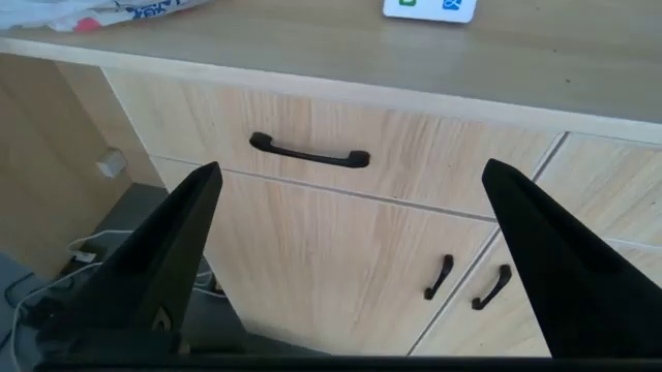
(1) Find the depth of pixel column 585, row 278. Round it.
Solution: around 8 cm
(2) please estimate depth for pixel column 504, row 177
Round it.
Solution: around 11 cm
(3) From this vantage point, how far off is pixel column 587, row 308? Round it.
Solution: around 7 cm
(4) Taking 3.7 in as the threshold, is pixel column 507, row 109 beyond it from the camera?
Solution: yes
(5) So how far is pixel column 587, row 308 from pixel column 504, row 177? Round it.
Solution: around 5 cm
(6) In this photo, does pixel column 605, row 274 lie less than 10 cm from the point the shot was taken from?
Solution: yes
